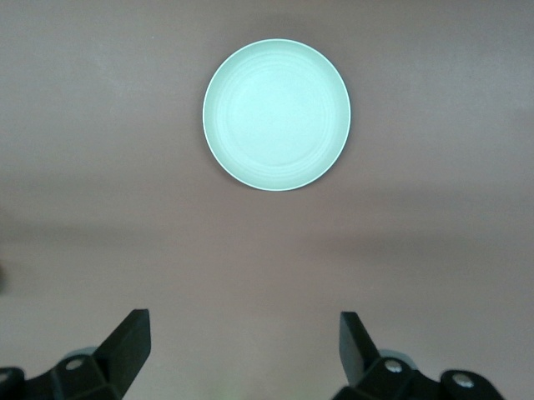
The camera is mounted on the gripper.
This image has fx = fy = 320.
1. How broad is the pale green round plate? I need it in cm.
22.3 cm
2. From the camera, how far is the pale green round plate? I need it in cm.
50.9 cm
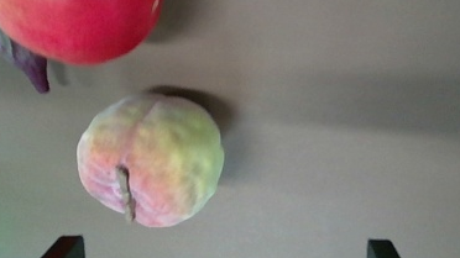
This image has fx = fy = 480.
3. How broad is the peach? I need it in cm.
7.7 cm
4. From the camera, how far is the peach? I need it in cm.
24.2 cm
